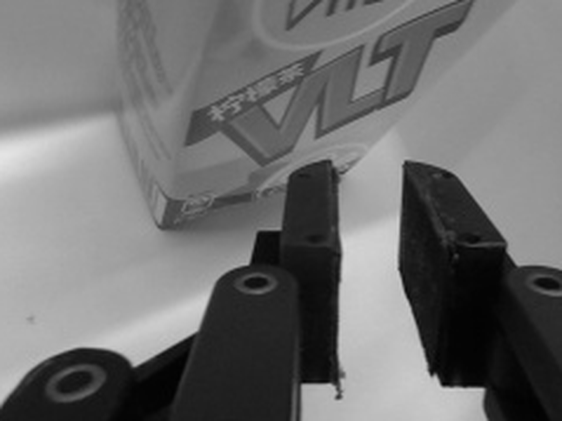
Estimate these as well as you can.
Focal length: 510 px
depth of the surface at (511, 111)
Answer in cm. 13.3 centimetres
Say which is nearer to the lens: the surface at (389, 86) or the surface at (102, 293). The surface at (389, 86)
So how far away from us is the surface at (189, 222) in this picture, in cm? 14.8 centimetres
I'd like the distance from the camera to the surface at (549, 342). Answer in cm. 5.8 centimetres
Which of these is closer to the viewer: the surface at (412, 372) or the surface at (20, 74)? The surface at (20, 74)
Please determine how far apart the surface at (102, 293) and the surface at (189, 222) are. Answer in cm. 3.0 centimetres
